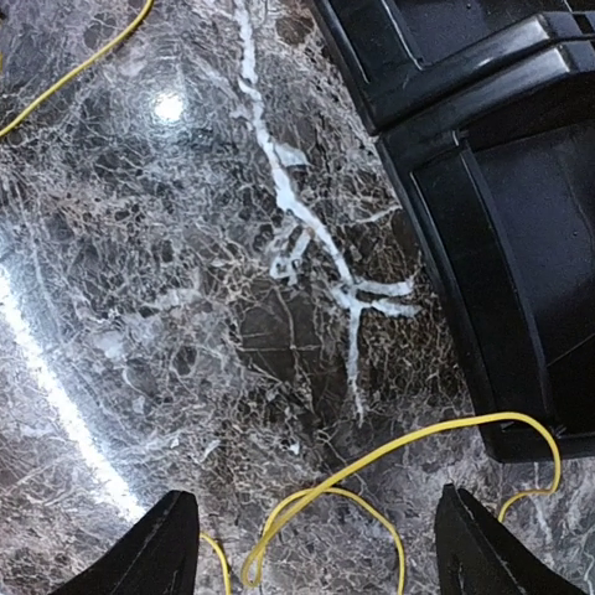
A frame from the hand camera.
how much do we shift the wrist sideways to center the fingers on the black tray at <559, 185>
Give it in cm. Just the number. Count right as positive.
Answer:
11.3
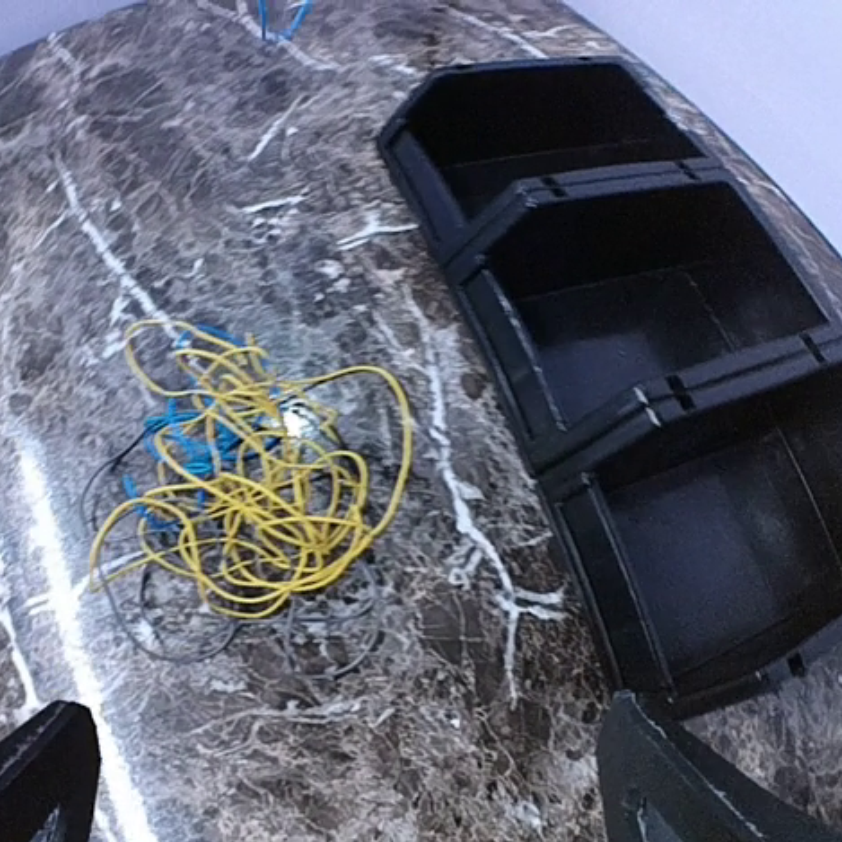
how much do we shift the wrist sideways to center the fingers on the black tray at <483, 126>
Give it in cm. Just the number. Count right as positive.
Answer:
8.9
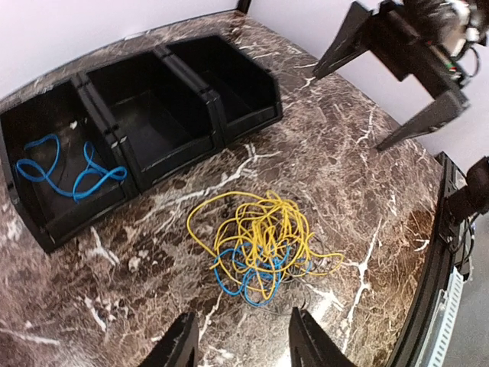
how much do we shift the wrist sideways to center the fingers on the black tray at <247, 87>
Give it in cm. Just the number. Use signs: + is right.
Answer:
1.0
